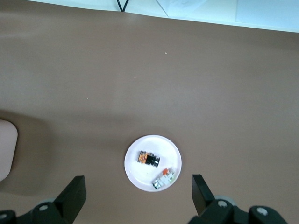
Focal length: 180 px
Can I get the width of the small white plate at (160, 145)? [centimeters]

19 centimeters

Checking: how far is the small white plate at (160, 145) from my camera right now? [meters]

0.59 meters

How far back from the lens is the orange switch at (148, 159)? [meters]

0.57 meters

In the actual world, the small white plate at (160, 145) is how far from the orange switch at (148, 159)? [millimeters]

62 millimeters

